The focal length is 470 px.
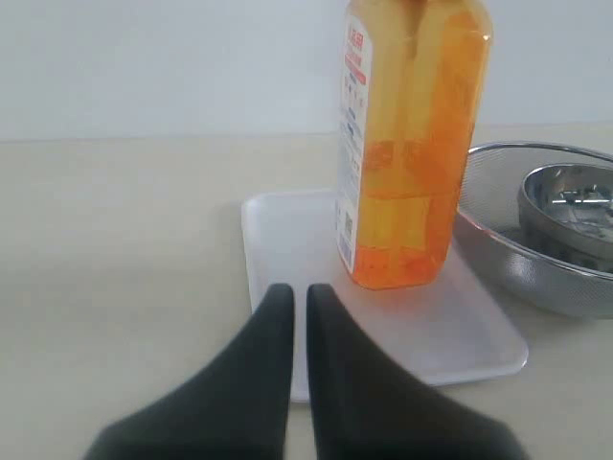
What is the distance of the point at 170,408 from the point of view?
62mm

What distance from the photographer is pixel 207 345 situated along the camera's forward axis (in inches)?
13.91

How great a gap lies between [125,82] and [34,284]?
30.5 cm

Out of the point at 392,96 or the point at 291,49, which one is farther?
the point at 291,49

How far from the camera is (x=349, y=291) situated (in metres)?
0.406

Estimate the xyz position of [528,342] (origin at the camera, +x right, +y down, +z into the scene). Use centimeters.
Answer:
(17.3, 10.3, 36.7)

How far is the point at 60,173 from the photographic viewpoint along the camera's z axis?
1.880 feet

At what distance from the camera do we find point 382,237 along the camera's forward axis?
1.084 ft

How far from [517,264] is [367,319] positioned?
0.396 ft

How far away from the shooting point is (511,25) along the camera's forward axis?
24.82 inches

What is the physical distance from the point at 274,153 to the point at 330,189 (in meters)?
0.124

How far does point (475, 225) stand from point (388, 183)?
0.344 feet

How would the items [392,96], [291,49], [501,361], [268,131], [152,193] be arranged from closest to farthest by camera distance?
[392,96]
[501,361]
[152,193]
[291,49]
[268,131]

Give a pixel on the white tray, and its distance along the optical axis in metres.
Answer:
(288,231), 0.481 metres

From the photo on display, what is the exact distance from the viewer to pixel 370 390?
0.213 ft

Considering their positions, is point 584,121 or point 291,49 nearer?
point 291,49

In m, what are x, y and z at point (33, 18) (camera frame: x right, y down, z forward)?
(-0.316, -0.221, 0.554)

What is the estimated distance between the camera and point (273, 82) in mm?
636
